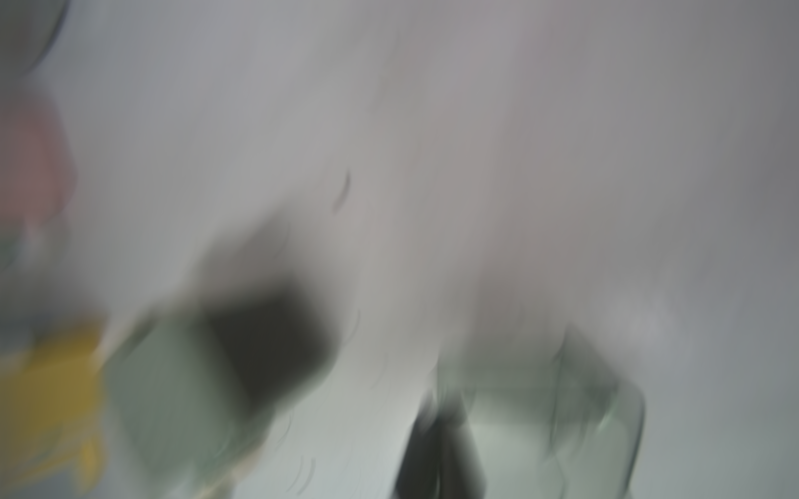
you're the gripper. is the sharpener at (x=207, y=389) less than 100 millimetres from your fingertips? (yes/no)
Yes.
